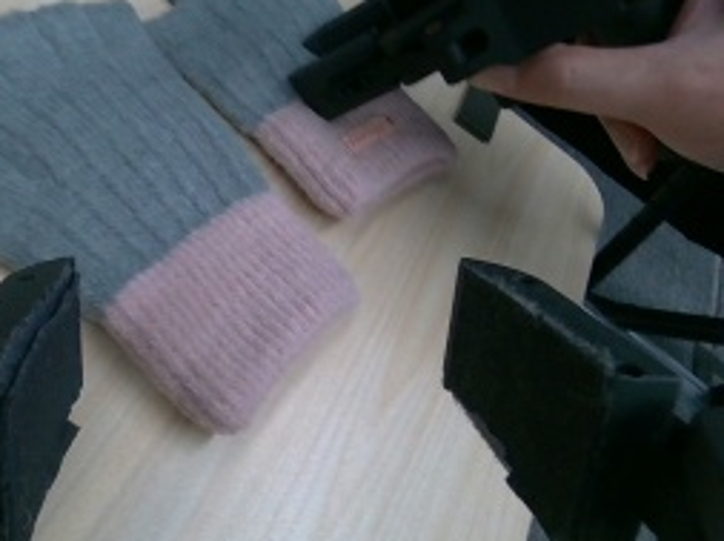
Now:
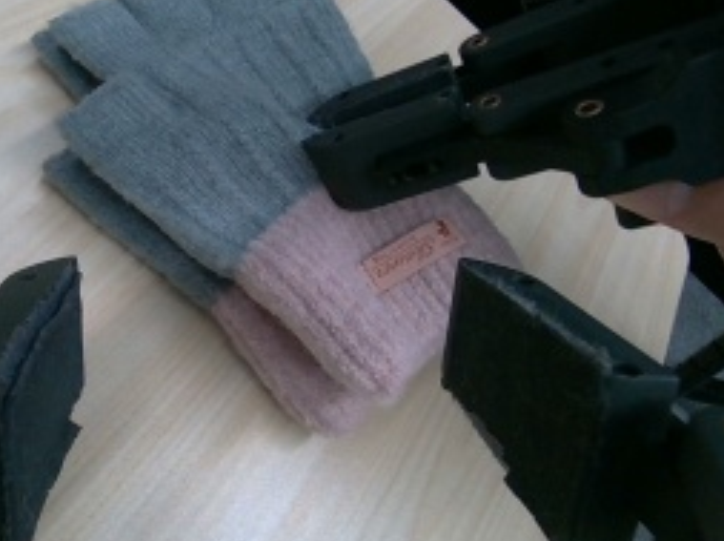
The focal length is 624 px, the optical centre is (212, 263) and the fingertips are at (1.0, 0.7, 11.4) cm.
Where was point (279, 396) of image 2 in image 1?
[173, 400]
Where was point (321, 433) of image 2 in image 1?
[218, 432]
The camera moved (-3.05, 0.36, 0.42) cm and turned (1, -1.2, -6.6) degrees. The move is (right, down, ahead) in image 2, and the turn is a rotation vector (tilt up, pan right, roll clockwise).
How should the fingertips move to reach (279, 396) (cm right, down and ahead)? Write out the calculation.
Same point in image 1: (173, 400)
Lens distortion: small
Corrected for the turn = (173, 400) rotated by (-1, 1.2, 6.6) degrees = (170, 407)
Disparity in x = 170 − 279 = -109 px
Pixels from centre = 170 − 212 = -42 px
Depth = (focal length × move right − pixels from centre × move ahead) ÷ disparity = (624 × (-3.05) − (-42) × 0.42) ÷ (-109) = (-1903.2 − (-17.64)) ÷ (-109) = -1885.56 ÷ (-109) = 17.3 cm
Right of the camera = (x − centre x) × depth ÷ focal length = (279 − 212) × 17.3 ÷ 624 = 1.9 cm
Down from the camera = (y − centre y) × depth ÷ focal length = (396 − 263) × 17.3 ÷ 624 = 3.7 cm
From the fingertips = (right, down, depth) − fingertips = (1.9, 3.7, 17.3) − (1.0, 0.7, 11.4) = (0.9, 3.0, 5.9) cm
Between the fingers? no
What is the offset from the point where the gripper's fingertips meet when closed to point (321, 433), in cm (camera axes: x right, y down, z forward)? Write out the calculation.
Same point in image 1: (218, 432)
Lens distortion: small
Corrected for the turn = (218, 432) rotated by (-1, 1.2, 6.6) degrees = (211, 444)
Disparity in x = 211 − 321 = -110 px
Pixels from centre = 211 − 212 = -1 px
Depth = (focal length × move right − pixels from centre × move ahead) ÷ disparity = (624 × (-3.05) − (-1) × 0.42) ÷ (-110) = (-1903.2 − (-0.42)) ÷ (-110) = -1902.78 ÷ (-110) = 17.3 cm
Right of the camera = (x − centre x) × depth ÷ focal length = (321 − 212) × 17.3 ÷ 624 = 3.0 cm
Down from the camera = (y − centre y) × depth ÷ focal length = (433 − 263) × 17.3 ÷ 624 = 4.7 cm
From the fingertips = (right, down, depth) − fingertips = (3.0, 4.7, 17.3) − (1.0, 0.7, 11.4) = (2.0, 4.0, 5.9) cm
Between the fingers? no
